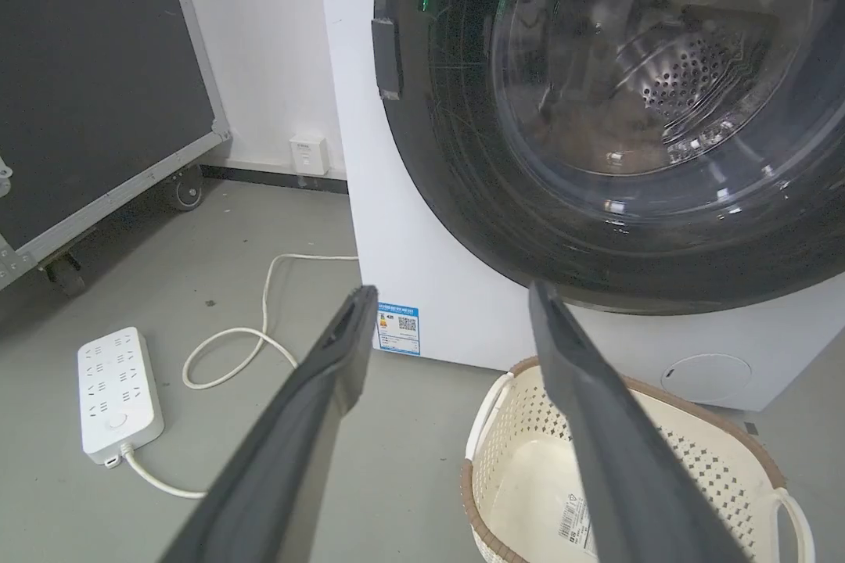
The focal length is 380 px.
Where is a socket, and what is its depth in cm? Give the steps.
Location: (117, 389)
Edges: (80, 405), (155, 389)
Apparent size = √((155 − 80)² + (405 − 389)²) = 77 px
Physical size ≈ 11.1 cm
Distance = focal length × physical size ÷ apparent size = 380 × 11.1 ÷ 77 = 54.8 cm
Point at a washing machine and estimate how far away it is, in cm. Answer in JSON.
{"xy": [681, 157], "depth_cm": 39.0}
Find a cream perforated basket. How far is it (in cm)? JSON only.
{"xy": [520, 483], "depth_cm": 50.5}
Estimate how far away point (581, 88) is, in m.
0.37
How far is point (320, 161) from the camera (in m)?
1.06
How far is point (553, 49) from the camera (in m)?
0.35
